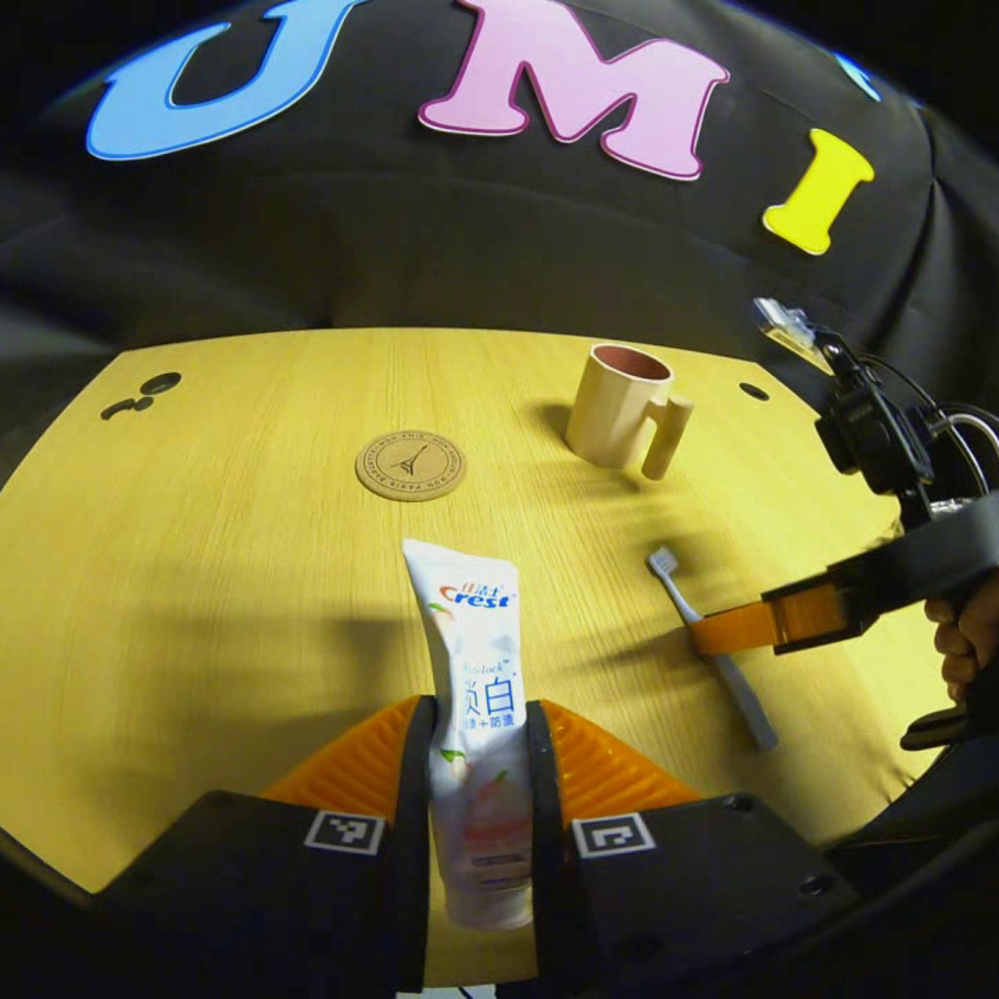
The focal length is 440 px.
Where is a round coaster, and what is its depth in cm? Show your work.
Pixel: (411, 466)
Edges: (355, 466), (465, 466)
Apparent size = 465 - 355 = 110 px
Physical size: about 9.0 cm
Depth = focal length * physical size / apparent size = 440 * 9.0 / 110 = 36.0 cm
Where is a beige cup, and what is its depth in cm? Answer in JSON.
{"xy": [619, 407], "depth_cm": 35.0}
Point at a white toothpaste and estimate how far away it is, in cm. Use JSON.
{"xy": [476, 654], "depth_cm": 13.2}
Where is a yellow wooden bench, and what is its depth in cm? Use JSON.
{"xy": [153, 583], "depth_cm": 24.0}
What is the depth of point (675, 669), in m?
0.26
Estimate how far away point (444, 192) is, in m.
0.37
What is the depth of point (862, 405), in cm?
15.6
